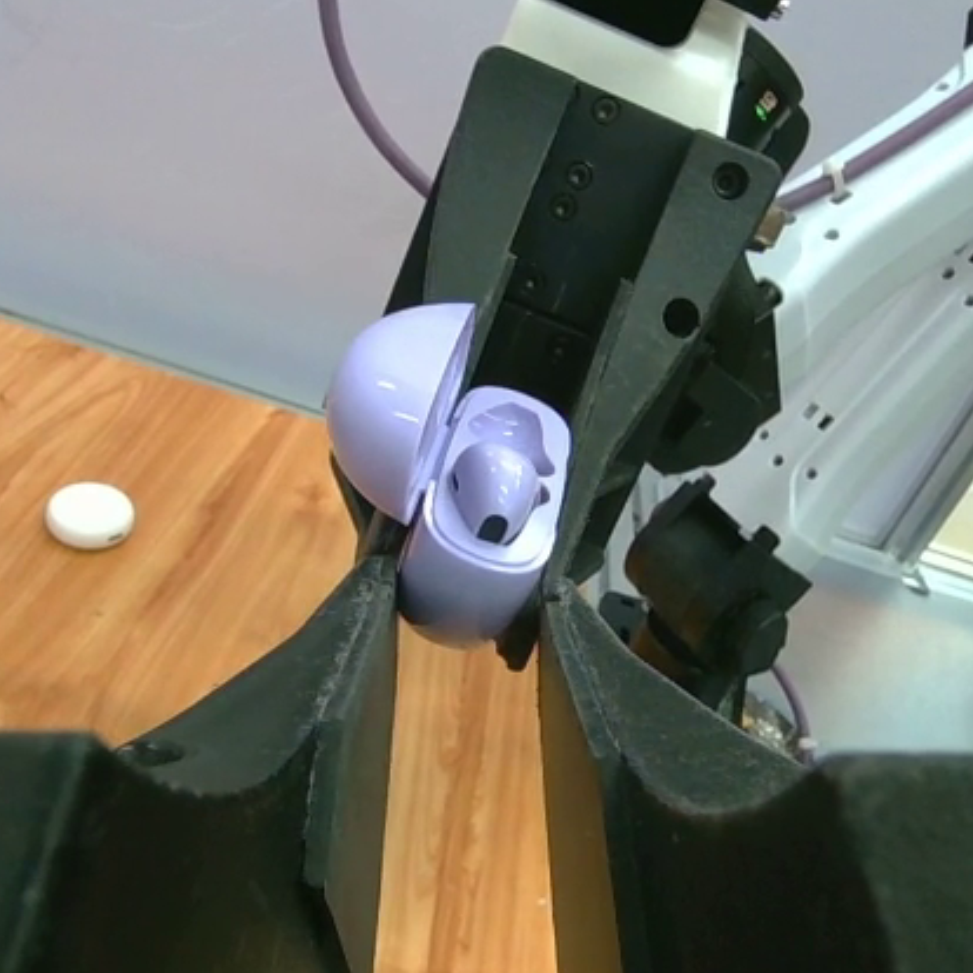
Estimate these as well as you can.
Work out how far left or right the lilac earbud at (494,482) is from the claw. Answer in mm.
Answer:
right: 4 millimetres
